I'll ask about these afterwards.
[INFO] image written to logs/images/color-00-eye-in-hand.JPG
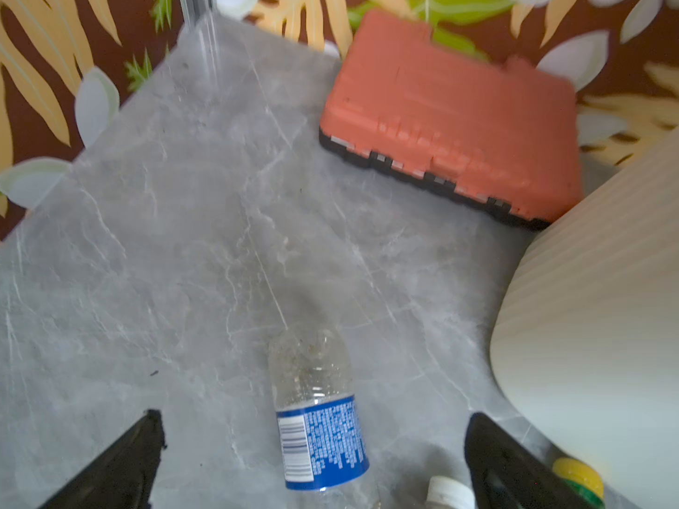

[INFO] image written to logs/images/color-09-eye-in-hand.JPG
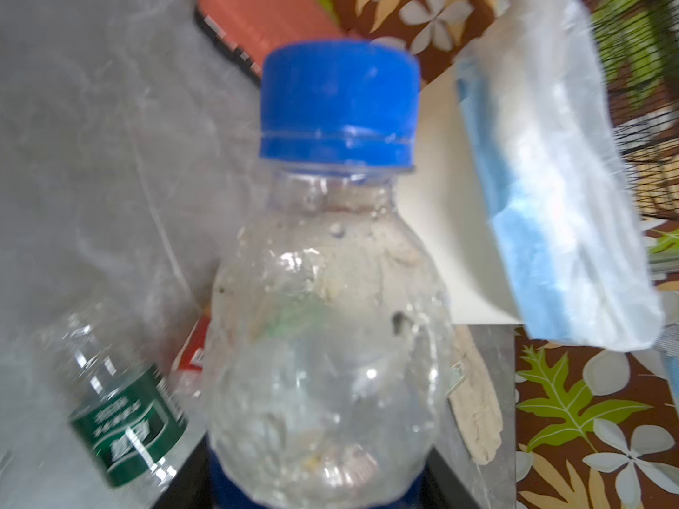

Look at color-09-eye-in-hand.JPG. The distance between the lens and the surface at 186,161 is 334 mm.
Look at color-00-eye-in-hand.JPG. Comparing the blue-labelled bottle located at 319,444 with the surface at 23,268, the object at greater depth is the surface at 23,268.
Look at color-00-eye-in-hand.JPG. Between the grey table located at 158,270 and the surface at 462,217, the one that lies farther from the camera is the surface at 462,217.
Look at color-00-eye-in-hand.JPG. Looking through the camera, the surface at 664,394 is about 164 mm away.
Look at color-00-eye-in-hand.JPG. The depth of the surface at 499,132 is 335 mm.
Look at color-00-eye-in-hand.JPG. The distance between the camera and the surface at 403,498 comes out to 235 mm.
